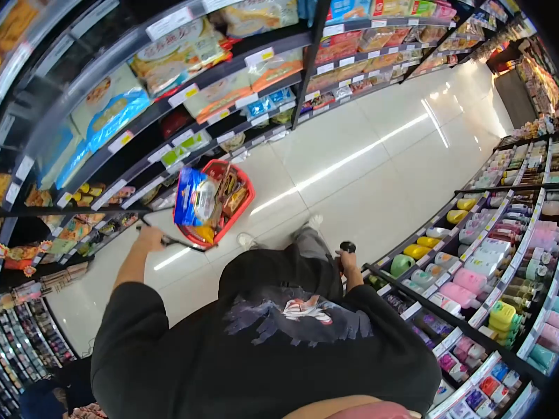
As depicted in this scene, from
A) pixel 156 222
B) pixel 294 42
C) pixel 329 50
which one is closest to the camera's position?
pixel 294 42

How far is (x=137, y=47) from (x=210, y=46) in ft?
0.776

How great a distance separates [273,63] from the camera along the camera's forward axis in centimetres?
67.3

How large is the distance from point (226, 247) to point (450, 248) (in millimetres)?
1489

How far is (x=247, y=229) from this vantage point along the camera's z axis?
141.5 centimetres

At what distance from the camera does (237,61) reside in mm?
525

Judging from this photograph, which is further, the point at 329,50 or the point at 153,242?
the point at 329,50

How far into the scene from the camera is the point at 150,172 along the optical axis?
93.2cm

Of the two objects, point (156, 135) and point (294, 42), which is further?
point (156, 135)

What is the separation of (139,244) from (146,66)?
498 millimetres

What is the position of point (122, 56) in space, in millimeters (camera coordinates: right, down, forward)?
(-310, -321, 264)

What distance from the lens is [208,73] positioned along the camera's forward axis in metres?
0.516

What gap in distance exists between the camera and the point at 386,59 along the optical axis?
896mm

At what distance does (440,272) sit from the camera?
0.890 m

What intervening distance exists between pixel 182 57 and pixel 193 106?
0.771ft

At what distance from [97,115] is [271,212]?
3.958 ft

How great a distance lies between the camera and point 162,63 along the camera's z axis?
426 mm

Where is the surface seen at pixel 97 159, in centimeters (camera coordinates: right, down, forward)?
(-60.2, -17.4, 51.3)

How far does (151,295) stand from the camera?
32.6 centimetres

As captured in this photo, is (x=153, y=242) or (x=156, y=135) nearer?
(x=153, y=242)

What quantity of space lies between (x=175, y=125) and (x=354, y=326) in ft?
2.869

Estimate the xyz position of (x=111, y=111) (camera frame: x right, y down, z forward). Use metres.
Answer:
(-0.465, -0.285, 0.421)

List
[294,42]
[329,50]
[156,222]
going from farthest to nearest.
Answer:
[156,222]
[329,50]
[294,42]
